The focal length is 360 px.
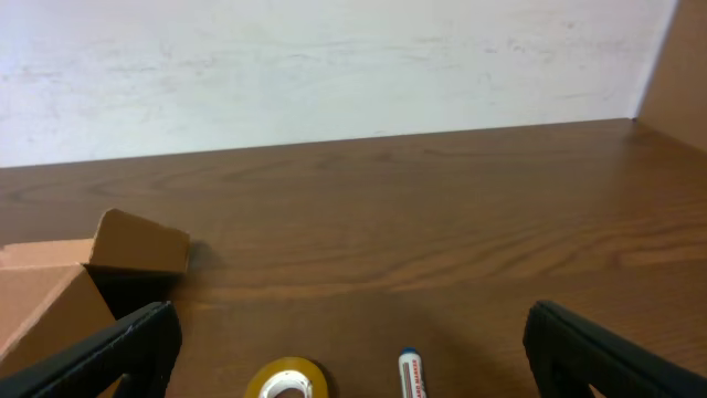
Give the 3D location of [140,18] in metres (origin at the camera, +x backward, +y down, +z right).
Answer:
(-0.480, -0.243, -0.283)

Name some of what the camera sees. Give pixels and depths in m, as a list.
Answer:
- blue-tipped marker (410, 378): 0.233 m

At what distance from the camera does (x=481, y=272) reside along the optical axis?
0.332 metres

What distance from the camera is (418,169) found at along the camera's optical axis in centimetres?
50.8

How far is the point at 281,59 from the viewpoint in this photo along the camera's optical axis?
522mm

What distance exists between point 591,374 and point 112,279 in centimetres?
33.9

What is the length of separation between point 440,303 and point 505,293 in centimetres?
5.8

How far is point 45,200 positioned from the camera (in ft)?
1.580

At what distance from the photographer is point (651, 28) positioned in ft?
1.844

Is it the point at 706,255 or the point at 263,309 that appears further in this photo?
the point at 706,255

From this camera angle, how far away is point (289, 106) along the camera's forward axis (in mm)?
562

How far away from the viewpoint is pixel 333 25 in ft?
1.667

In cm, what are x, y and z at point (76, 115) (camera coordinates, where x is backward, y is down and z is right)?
(-54.5, -12.6, -42.0)

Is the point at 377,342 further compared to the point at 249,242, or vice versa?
the point at 249,242

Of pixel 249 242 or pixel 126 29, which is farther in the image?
pixel 126 29

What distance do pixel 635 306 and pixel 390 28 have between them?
44.3 cm

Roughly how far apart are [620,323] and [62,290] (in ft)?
1.265

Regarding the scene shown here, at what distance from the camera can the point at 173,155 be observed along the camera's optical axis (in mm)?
588
